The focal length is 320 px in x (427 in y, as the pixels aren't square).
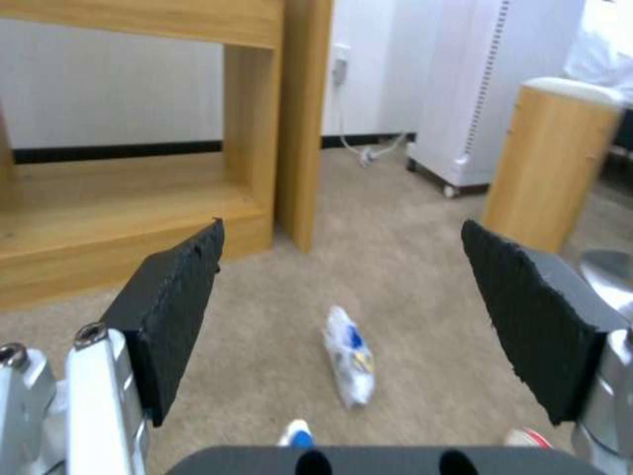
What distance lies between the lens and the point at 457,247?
1.136m

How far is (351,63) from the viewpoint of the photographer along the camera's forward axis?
5.093 feet

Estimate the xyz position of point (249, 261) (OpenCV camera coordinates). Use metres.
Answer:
(-0.181, 0.048, 0.856)

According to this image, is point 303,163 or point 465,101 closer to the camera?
point 303,163

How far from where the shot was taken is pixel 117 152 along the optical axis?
1.186 m

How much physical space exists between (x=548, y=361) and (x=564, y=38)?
159.6cm

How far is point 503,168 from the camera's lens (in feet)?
3.328

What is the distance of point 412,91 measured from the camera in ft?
5.820

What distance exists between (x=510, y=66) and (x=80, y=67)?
150.6 cm

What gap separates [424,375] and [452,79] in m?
0.937

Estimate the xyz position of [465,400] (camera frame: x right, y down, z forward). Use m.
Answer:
(0.312, 0.257, 0.670)

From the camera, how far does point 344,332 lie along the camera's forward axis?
2.089 ft

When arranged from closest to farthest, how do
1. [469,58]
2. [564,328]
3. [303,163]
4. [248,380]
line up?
[564,328], [248,380], [303,163], [469,58]

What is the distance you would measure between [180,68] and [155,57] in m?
0.087

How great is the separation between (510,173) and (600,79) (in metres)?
1.148

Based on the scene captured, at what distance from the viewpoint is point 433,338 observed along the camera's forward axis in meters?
0.787

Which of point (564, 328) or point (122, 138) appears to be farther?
point (122, 138)

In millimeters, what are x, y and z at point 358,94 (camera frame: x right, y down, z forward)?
(211, -549, 1635)

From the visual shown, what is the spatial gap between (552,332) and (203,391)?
0.578 metres

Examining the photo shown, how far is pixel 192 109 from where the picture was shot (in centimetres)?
126.0

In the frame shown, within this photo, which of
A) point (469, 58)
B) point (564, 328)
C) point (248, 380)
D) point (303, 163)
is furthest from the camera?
point (469, 58)

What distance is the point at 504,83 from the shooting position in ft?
3.919

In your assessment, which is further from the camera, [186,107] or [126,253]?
[186,107]
